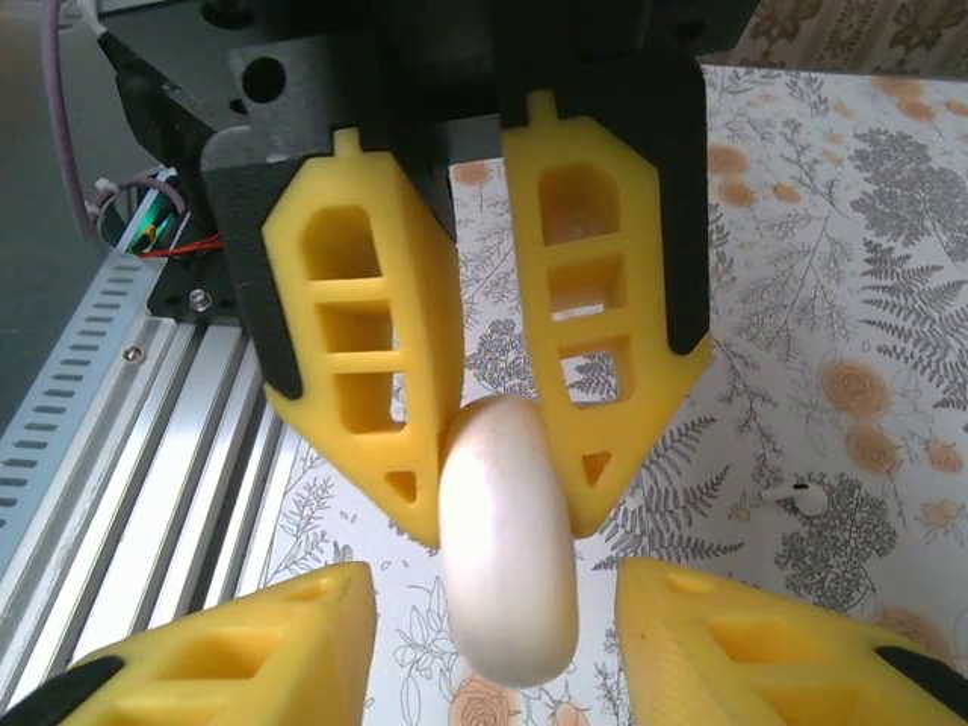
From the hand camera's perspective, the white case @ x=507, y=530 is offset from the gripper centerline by 1.7 cm up.
